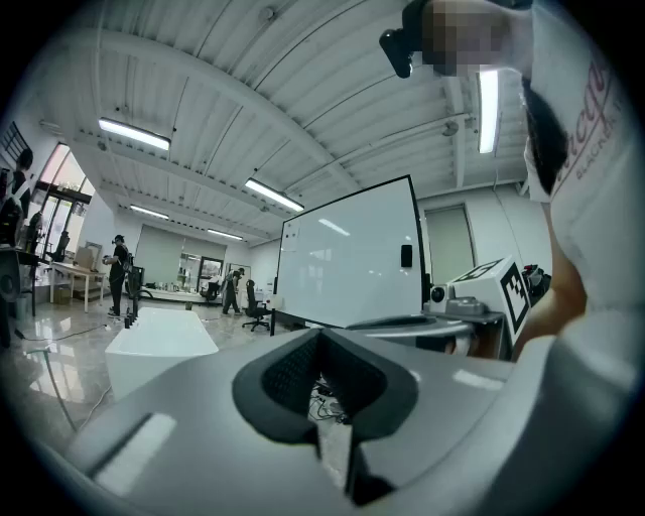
is pixel (x=364, y=119) behind pixel (x=452, y=211) depth-wise -> No.
depth from camera for pixel (x=230, y=174) -> The camera is 2.23 m from pixel (x=230, y=174).
Which of pixel (x=351, y=199) and pixel (x=206, y=272) is at the greater distance from the camera? -> pixel (x=206, y=272)
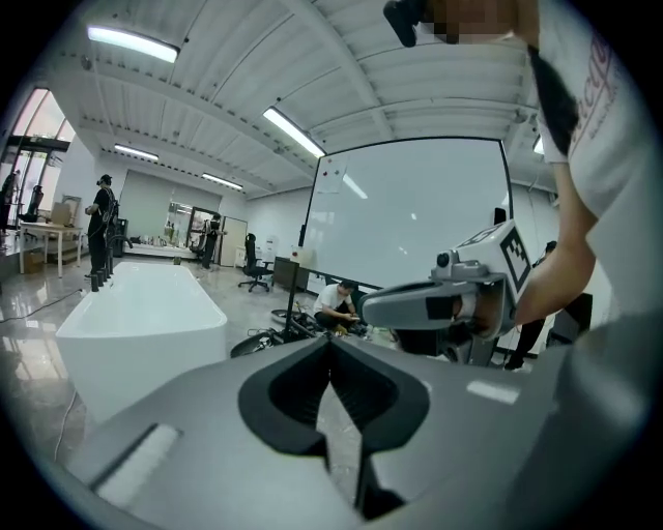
is pixel (x=410, y=129) behind pixel (x=339, y=192) depth-wise -> Yes.
depth from camera for pixel (x=224, y=239) -> The camera is 4.59 m from pixel (x=224, y=239).
Which of pixel (x=386, y=300) and pixel (x=466, y=208) is at the greater distance from the camera? -> pixel (x=466, y=208)
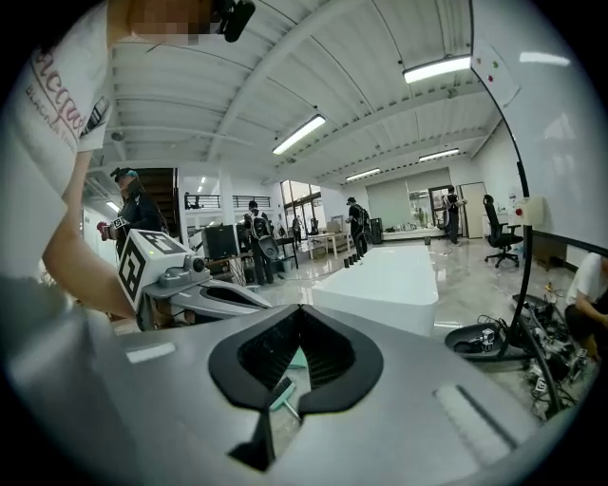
is pixel (x=318, y=219) behind pixel (x=275, y=302) depth-wise -> Yes.
depth from camera for pixel (x=397, y=139) -> The camera is 2.65 m from pixel (x=397, y=139).
Which of pixel (x=408, y=291) and pixel (x=390, y=176) is at the greater distance from the camera? -> pixel (x=390, y=176)
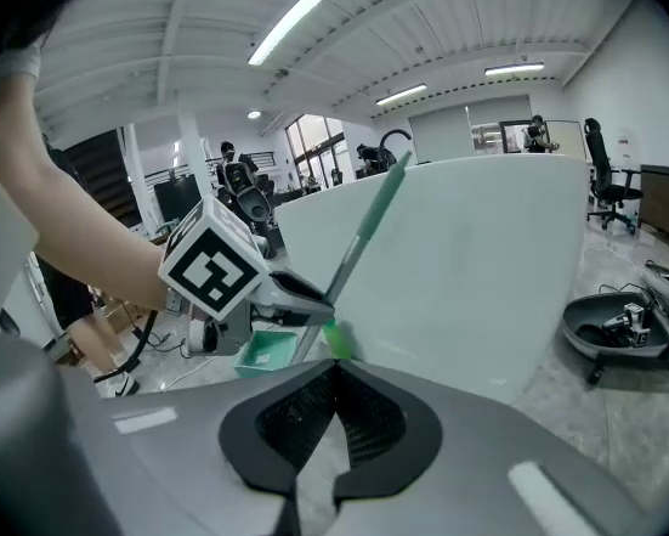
is pixel (x=386, y=303) behind pixel (x=432, y=264) depth-wise -> Yes.
depth from camera for pixel (x=230, y=270) -> The camera is 0.13 m from pixel (x=230, y=270).
Which of pixel (x=278, y=249) and pixel (x=236, y=289) is at the greater distance from the camera? -> pixel (x=278, y=249)
